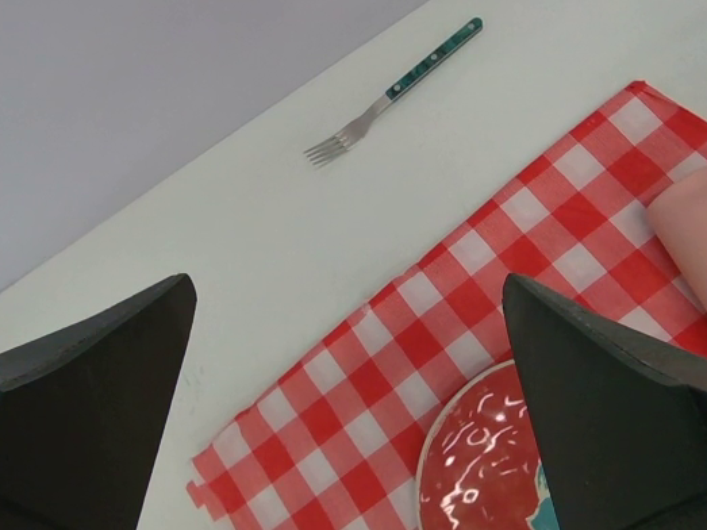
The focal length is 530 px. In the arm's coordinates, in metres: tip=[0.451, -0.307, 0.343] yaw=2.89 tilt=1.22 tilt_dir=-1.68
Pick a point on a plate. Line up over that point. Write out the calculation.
Plate: pixel (481, 486)
Where the gripper would land: (497, 355)
Gap right in the picture ≈ -0.020 m
Gap up in the picture ≈ -0.099 m
Picture right, in the arm's axes = (cos(yaw), sin(yaw)) = (cos(2.89), sin(2.89)) = (-0.969, 0.249)
Picture up, in the arm's axes = (-sin(yaw), cos(yaw)) = (-0.249, -0.969)
Move = gap right × picture right + gap up × picture up = -0.020 × (-0.969, 0.249) + (-0.099) × (-0.249, -0.969) = (0.044, 0.091) m
New position = tip + move = (0.451, -0.307) + (0.044, 0.091) = (0.495, -0.216) m
Length of the move = √(0.044² + 0.091²) = 0.101 m
Already lined up (within 0.02 m)? 0.101 ≥ 0.02, so no
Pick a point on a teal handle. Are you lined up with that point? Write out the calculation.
Teal handle: pixel (473, 27)
Where the gripper would land: (497, 355)
Gap right in the picture ≈ 0.005 m (measured in the arm's xy plane; from this camera angle, the point appears left of the landing spot)
Gap up in the picture ≈ 0.310 m
Picture right, in the arm's axes = (cos(yaw), sin(yaw)) = (cos(2.89), sin(2.89)) = (-0.969, 0.249)
Picture up, in the arm's axes = (-sin(yaw), cos(yaw)) = (-0.249, -0.969)
Move = gap right × picture right + gap up × picture up = 0.005 × (-0.969, 0.249) + 0.310 × (-0.249, -0.969) = (-0.082, -0.299) m
New position = tip + move = (0.451, -0.307) + (-0.082, -0.299) = (0.369, -0.606) m
Length of the move = √((-0.082)² + (-0.299)²) = 0.310 m
Lined up (within 0.02 m)? 0.310 ≥ 0.02, so no
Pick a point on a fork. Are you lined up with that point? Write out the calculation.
Fork: pixel (331, 148)
Where the gripper would land: (497, 355)
Gap right in the picture ≈ -0.148 m
Gap up in the picture ≈ 0.211 m
Picture right, in the arm's axes = (cos(yaw), sin(yaw)) = (cos(2.89), sin(2.89)) = (-0.969, 0.249)
Picture up, in the arm's axes = (-sin(yaw), cos(yaw)) = (-0.249, -0.969)
Move = gap right × picture right + gap up × picture up = -0.148 × (-0.969, 0.249) + 0.211 × (-0.249, -0.969) = (0.091, -0.241) m
New position = tip + move = (0.451, -0.307) + (0.091, -0.241) = (0.542, -0.548) m
Length of the move = √(0.091² + (-0.241)²) = 0.258 m
Lined up (within 0.02 m)? 0.258 ≥ 0.02, so no
